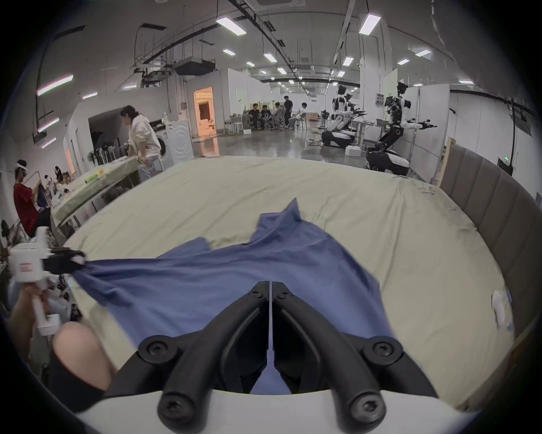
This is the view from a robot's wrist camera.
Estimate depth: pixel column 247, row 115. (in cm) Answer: 592.1 cm
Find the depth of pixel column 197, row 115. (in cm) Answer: 622.6 cm
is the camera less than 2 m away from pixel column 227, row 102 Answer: no
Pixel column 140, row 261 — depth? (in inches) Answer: 12.0 in
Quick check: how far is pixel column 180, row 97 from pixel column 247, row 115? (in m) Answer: 3.453 m
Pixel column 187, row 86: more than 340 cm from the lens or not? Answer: yes
